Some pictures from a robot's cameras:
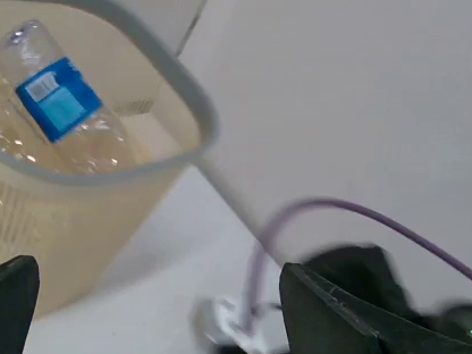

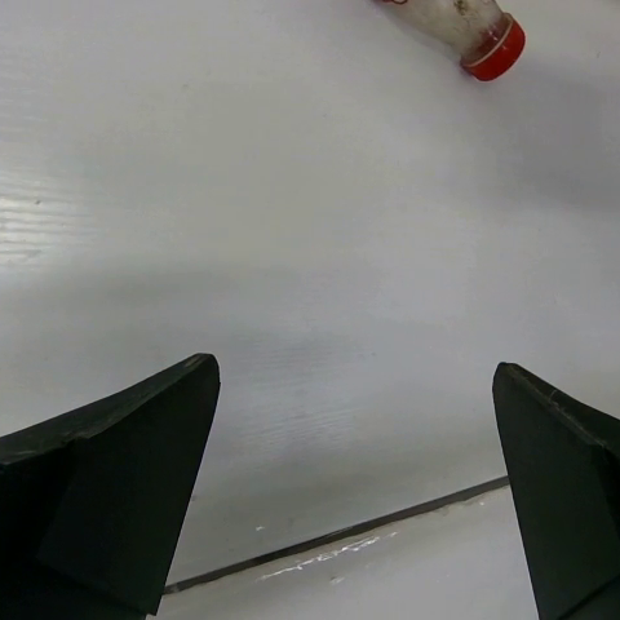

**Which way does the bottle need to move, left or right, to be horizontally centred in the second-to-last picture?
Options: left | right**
right

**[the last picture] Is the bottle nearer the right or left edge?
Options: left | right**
right

